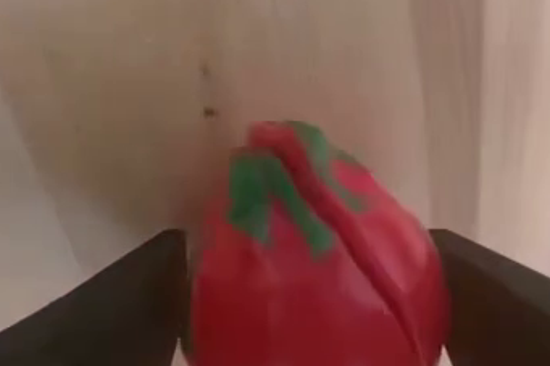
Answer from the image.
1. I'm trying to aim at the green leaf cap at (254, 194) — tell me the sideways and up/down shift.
0.5 in to the left; 0.7 in up
